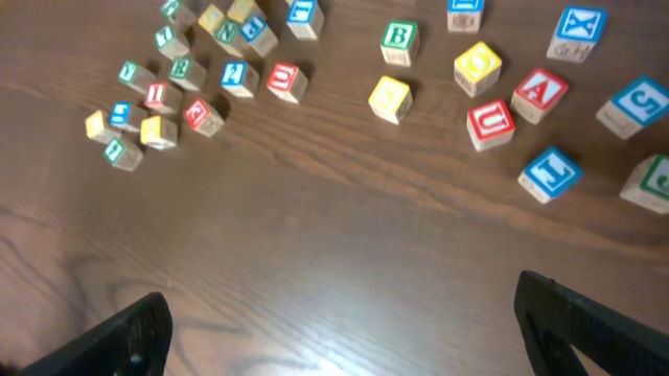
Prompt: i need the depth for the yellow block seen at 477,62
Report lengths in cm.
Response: Roughly 29.9 cm

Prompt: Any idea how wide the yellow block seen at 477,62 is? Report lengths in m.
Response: Roughly 0.030 m

